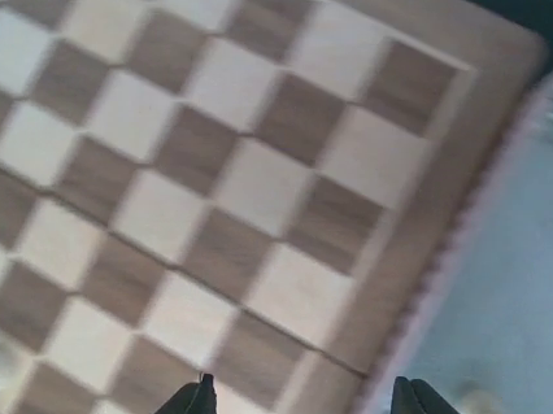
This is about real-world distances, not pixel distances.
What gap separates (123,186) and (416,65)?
121mm

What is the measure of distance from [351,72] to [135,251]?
107mm

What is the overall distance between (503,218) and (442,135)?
4.5 centimetres

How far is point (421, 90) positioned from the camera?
19.0 centimetres

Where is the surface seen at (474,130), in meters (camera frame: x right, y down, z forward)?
(0.073, -0.028, 0.186)

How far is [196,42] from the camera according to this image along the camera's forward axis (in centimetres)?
20.4

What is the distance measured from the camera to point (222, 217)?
7.65 inches

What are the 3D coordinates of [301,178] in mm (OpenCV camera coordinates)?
(10, -11, 192)

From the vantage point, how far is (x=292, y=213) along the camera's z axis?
7.52 inches

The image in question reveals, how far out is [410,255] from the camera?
0.602 ft

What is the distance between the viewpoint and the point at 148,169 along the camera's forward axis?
0.20 m

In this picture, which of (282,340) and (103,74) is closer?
(282,340)

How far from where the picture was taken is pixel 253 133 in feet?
0.65

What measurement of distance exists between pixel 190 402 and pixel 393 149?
134mm

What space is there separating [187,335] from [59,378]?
0.06 metres

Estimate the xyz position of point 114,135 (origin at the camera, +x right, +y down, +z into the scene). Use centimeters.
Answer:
(-6.4, -2.8, 20.4)

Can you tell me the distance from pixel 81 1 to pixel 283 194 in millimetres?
116

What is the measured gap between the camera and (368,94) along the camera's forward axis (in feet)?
0.63

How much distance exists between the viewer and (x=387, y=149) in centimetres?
18.9
